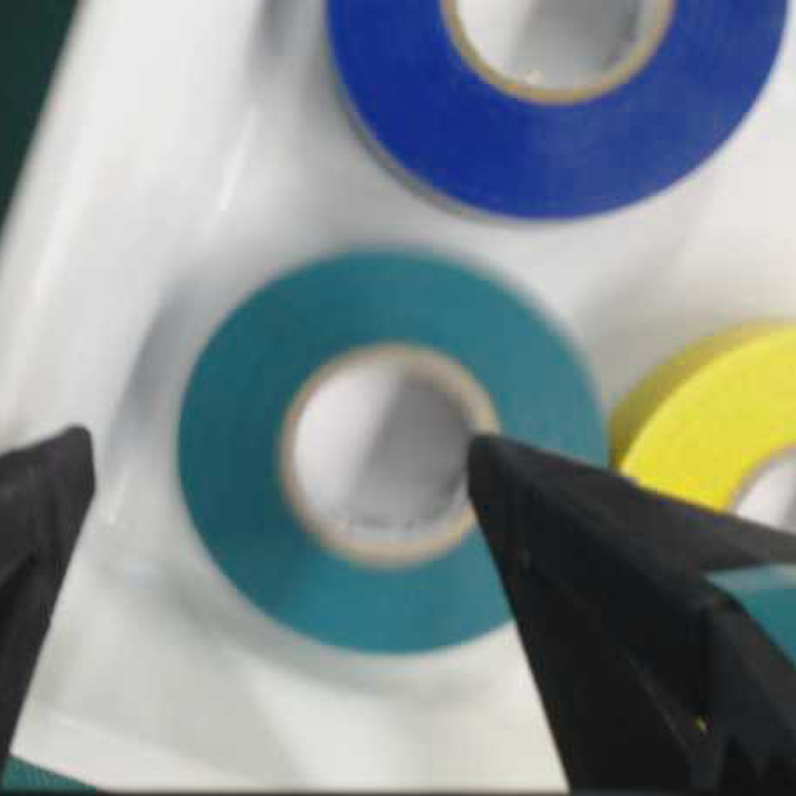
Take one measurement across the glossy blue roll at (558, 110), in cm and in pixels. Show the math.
Real size ~ 6.3 cm
Endpoints: (355, 110), (749, 110)
Size in the image = 749 - 355 = 394 px
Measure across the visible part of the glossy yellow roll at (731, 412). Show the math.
Real size ~ 2.4 cm
Endpoints: (686, 349), (768, 463)
Size in the image = sqrt((768 - 686)**2 + (463 - 349)**2) = 140 px
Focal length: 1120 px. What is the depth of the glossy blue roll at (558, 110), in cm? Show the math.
Depth = focal length * real size / size in the image = 1120 * 6.3 / 394 = 17.9 cm
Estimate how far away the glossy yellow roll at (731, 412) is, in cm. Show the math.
Depth = focal length * real size / size in the image = 1120 * 2.4 / 140 = 19.2 cm
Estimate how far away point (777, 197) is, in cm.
19.7
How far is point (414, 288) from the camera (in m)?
0.183
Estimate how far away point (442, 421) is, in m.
0.202
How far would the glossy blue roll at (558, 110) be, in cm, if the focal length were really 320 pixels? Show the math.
Depth = focal length * real size / size in the image = 320 * 6.3 / 394 = 5.1 cm
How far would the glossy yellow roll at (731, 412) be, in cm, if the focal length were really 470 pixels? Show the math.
Depth = focal length * real size / size in the image = 470 * 2.4 / 140 = 8.1 cm
